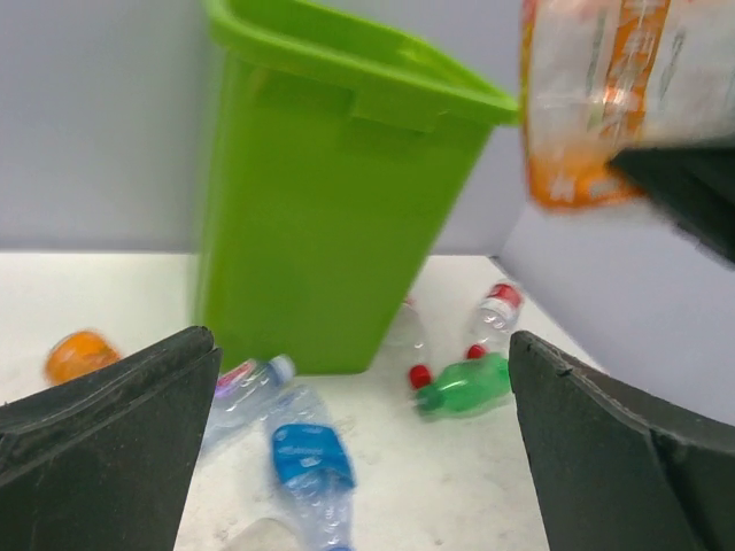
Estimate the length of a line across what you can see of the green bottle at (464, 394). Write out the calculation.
Real size ≈ 6.8 cm
Endpoints: (456, 363), (470, 413)
Size in the image = √((470 − 456)² + (413 − 363)²) = 52 px
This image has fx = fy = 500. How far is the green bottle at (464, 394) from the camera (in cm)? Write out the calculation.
Depth = focal length × real size / size in the image = 500 × 6.8 / 52 = 65.4 cm
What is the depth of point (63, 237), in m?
0.656
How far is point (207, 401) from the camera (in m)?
0.141
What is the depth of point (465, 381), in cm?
63.4
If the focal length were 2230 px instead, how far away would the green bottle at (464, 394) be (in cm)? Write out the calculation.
Depth = focal length × real size / size in the image = 2230 × 6.8 / 52 = 291.6 cm
